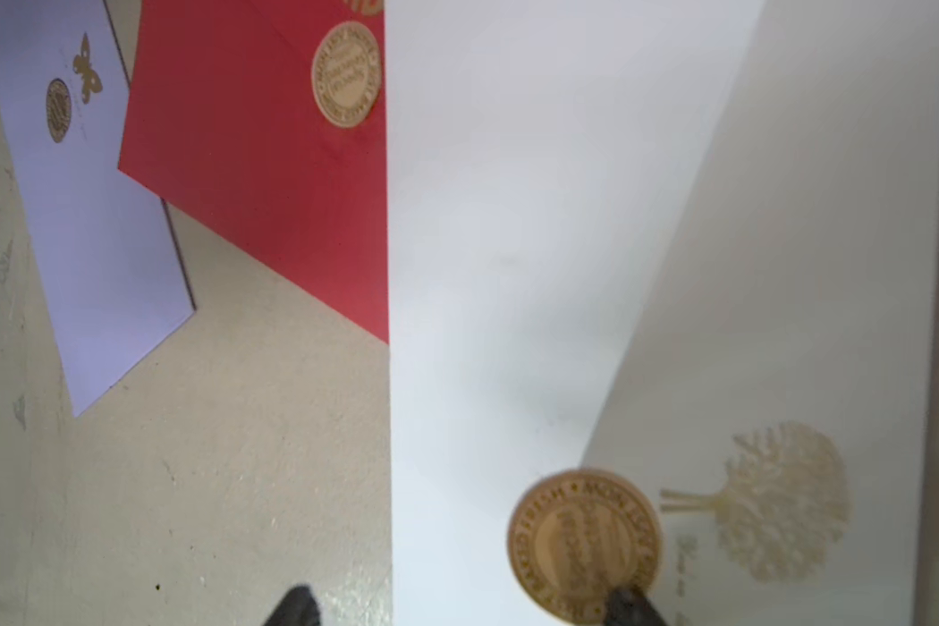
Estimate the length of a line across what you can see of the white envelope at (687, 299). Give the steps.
Real size ≈ 11.1 cm
Opposite edges: (389, 299), (935, 299)
Size in pixels = 935 − 389 = 546 px
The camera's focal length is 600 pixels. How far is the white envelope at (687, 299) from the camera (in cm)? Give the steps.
Distance from the camera = focal length × real size ÷ size in pixels = 600 × 11.1 ÷ 546 = 12.2 cm
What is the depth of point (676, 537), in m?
0.117
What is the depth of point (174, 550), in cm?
22.9
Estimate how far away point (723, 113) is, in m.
0.109
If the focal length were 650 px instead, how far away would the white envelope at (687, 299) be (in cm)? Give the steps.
Distance from the camera = focal length × real size ÷ size in pixels = 650 × 11.1 ÷ 546 = 13.2 cm
